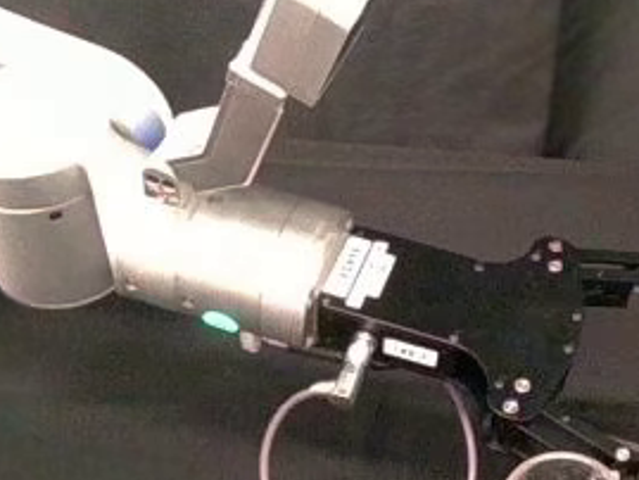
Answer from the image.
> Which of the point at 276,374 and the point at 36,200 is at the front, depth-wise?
point at 36,200
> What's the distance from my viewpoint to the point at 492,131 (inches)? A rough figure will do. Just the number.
32
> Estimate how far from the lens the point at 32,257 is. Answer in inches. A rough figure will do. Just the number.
15
